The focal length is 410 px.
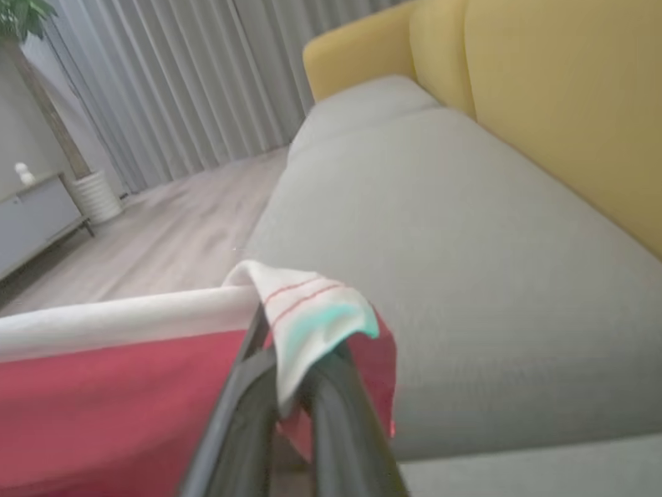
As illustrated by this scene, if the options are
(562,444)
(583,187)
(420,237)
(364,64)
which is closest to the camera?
(562,444)

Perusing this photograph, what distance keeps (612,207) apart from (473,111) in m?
0.833

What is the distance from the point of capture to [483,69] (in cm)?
111.5

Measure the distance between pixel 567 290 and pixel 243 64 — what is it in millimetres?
3388

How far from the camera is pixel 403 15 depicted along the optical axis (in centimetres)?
233.6

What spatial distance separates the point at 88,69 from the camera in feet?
10.944

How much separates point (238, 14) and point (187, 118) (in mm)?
924

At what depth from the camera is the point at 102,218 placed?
119.31 inches

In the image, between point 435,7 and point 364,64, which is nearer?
point 435,7

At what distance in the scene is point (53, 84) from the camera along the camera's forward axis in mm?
3117

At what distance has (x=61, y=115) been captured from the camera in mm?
3099

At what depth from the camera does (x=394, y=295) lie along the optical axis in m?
0.474

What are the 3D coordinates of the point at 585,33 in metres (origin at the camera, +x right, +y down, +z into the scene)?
(0.339, -0.287, 0.584)

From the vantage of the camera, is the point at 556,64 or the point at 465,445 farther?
the point at 556,64

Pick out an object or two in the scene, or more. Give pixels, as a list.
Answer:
- garment (6, 413)

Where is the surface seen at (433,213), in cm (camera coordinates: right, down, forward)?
(14.8, -5.0, 62.3)

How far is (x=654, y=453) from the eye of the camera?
257mm

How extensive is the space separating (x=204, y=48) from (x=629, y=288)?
11.615 feet
